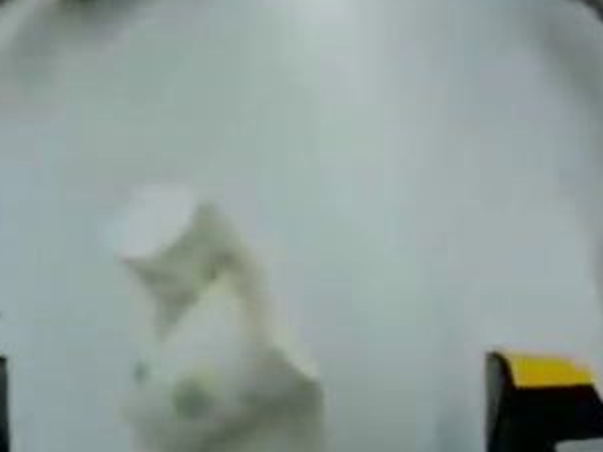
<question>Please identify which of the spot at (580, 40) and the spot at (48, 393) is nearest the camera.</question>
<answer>The spot at (48, 393)</answer>
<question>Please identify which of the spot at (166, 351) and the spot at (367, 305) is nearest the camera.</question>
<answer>The spot at (166, 351)</answer>
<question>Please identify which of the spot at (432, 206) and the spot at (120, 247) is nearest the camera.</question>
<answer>The spot at (120, 247)</answer>
